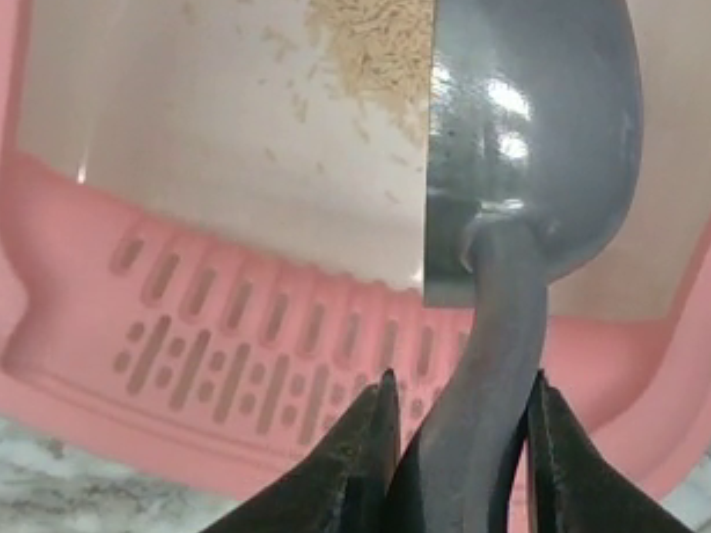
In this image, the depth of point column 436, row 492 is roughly 11.1cm.
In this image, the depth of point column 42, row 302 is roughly 28.0cm.
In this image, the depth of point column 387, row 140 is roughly 38.4cm.
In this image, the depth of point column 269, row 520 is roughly 9.2cm.
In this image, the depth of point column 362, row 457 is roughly 11.0cm.
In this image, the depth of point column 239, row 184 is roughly 38.3cm.
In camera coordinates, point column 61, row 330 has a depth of 28.2cm.
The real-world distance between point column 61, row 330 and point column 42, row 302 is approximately 1.0cm.
